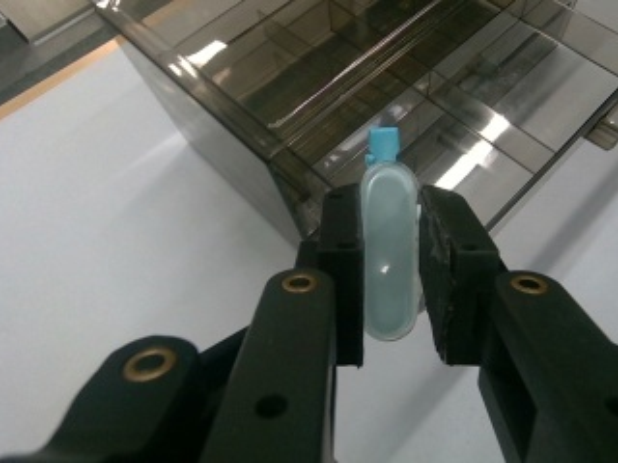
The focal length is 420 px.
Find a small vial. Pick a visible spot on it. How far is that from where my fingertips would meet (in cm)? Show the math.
Where the fingertips would meet: pixel (381, 213), depth: about 10.8 cm
Small vial: pixel (389, 253), depth: about 9.9 cm
Forward = object depth - fingertip depth = 9.9 - 10.8 = -0.9 cm
Right of the fingertips: about 0.1 cm
Down from the fingertips: about 1.0 cm
Straight-line distance = sqrt(forward^2 + right^2 + down^2) = sqrt((-0.9)^2 + 0.1^2 + 1.0^2) = 1.3 cm
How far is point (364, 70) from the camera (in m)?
0.160
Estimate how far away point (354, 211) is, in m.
0.096
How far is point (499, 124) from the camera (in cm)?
27.3
